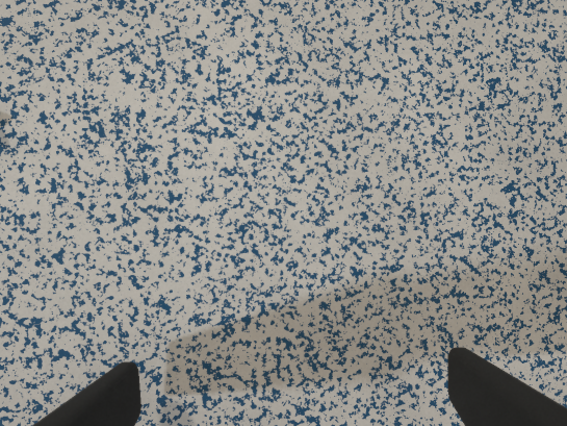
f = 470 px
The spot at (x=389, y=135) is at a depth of 0.161 metres.
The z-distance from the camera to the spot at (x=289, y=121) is 0.156 metres.
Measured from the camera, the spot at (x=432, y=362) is 0.161 metres away.
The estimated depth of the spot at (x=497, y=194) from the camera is 0.165 metres.
